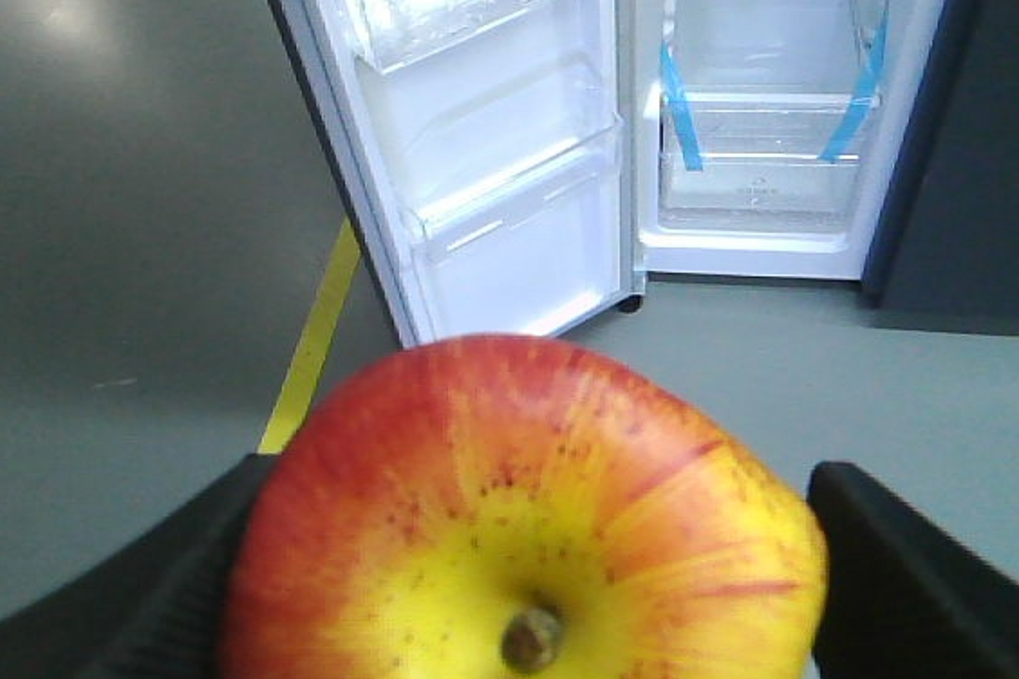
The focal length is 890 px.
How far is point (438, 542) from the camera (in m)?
0.093
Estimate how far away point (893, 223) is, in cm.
127.2
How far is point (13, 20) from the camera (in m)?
2.189
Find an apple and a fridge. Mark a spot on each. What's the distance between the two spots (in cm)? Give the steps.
Apple: pixel (510, 553), depth ≈ 9.3 cm
Fridge: pixel (575, 94), depth ≈ 106.2 cm
Gap in the image plane ≈ 27.3 cm
Depth gap = 106.2 - 9.3 = 96.9 cm
Total distance = √(gap in the image plane² + depth gap²) = √(27.3² + 96.9²) = 100.7 cm
